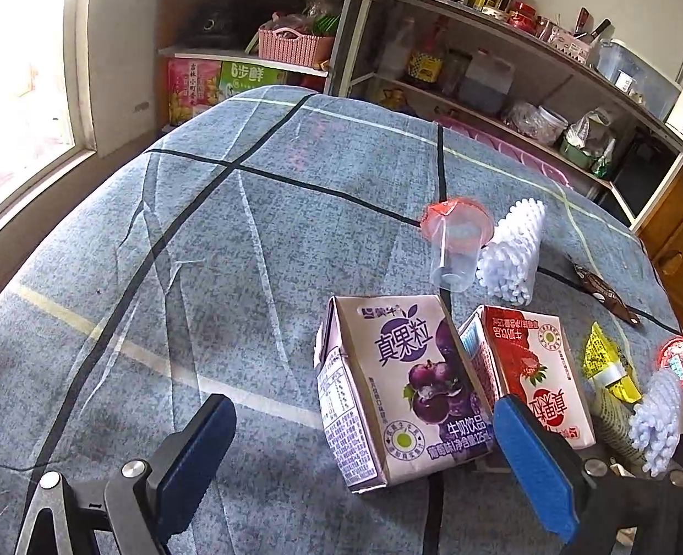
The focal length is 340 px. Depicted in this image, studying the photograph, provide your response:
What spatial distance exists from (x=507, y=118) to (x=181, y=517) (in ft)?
4.206

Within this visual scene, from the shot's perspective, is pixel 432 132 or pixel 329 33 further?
pixel 329 33

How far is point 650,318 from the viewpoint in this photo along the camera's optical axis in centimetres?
23.0

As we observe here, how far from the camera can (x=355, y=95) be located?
1011mm

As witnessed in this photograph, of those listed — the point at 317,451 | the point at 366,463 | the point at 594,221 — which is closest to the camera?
the point at 366,463

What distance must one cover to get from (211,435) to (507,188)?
341 millimetres

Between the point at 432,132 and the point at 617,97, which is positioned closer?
the point at 432,132

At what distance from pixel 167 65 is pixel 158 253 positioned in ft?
4.055

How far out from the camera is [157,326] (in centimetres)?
14.2

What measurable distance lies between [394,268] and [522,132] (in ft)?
3.630

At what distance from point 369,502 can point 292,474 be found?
32 mm

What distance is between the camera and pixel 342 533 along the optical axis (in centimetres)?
10.0

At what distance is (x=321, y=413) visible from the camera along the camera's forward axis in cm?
13.3

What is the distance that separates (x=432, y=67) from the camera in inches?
38.15

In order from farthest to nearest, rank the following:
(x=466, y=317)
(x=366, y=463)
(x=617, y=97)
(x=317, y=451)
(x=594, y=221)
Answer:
(x=617, y=97) → (x=594, y=221) → (x=466, y=317) → (x=317, y=451) → (x=366, y=463)

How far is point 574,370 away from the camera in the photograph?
12.9cm

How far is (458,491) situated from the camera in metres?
0.117

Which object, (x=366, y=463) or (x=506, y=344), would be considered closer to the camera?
(x=366, y=463)

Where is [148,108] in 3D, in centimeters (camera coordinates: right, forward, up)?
(-74.8, 102.7, 65.8)

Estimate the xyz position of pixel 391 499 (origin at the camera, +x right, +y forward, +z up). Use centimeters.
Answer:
(1.8, 11.2, -8.7)

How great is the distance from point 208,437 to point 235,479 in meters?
0.034

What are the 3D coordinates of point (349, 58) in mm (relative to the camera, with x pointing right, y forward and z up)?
(10, 807, 617)

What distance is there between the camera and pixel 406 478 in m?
0.089
